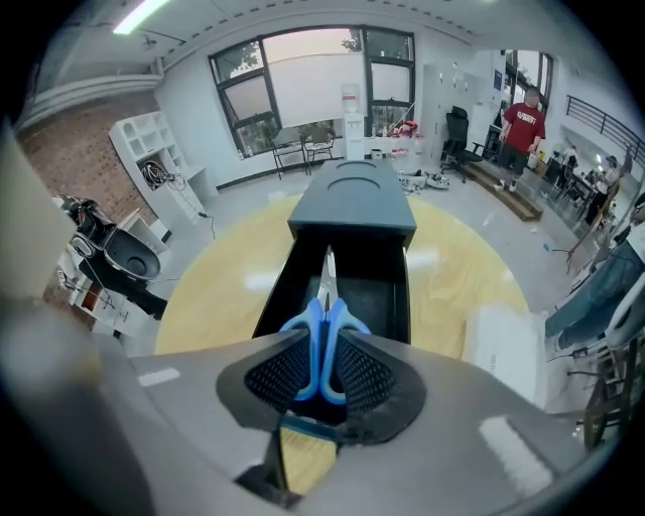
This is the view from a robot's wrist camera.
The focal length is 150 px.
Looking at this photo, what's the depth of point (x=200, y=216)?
About 1.89 m

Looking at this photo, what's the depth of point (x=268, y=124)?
About 2.15 m

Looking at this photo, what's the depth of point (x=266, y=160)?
About 2.46 m

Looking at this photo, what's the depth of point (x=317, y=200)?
About 0.20 m

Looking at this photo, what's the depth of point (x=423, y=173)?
About 1.59 m

